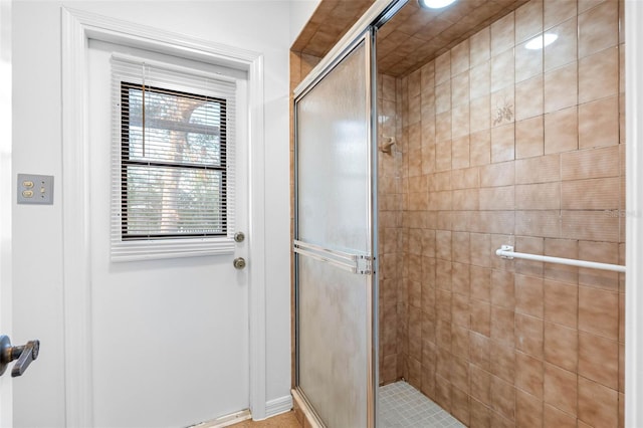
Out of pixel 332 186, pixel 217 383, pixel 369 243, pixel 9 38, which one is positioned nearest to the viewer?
pixel 9 38

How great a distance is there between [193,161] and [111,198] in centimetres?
40

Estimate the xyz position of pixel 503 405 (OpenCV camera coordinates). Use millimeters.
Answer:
(911, 956, 1514)

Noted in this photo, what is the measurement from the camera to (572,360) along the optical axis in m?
1.25

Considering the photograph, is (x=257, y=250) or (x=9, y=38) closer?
(x=9, y=38)

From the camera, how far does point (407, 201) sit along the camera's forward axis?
6.80 ft

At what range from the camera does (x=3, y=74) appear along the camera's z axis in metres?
0.59

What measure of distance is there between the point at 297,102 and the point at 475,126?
988 millimetres

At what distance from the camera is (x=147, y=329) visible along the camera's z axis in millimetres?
1460

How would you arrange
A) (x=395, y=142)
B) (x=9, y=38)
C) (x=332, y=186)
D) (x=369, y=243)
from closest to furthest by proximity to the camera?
(x=9, y=38)
(x=369, y=243)
(x=332, y=186)
(x=395, y=142)

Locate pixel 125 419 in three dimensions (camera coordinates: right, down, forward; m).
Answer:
(-0.93, 0.97, 1.43)

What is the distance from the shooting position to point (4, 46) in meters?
0.60

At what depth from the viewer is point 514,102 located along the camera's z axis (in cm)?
147

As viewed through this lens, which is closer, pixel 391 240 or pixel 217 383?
pixel 217 383

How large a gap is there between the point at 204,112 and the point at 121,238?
2.41ft

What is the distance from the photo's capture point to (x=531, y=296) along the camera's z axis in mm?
1410

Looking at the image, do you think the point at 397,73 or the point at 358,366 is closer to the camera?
the point at 358,366

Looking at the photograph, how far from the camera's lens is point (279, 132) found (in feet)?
5.49

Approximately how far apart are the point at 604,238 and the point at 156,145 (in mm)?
1946

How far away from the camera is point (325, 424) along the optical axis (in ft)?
4.55

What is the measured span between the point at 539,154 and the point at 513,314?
77 centimetres

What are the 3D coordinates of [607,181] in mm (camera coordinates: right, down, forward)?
(1084, -124, 1148)

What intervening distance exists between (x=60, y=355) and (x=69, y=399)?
192 mm
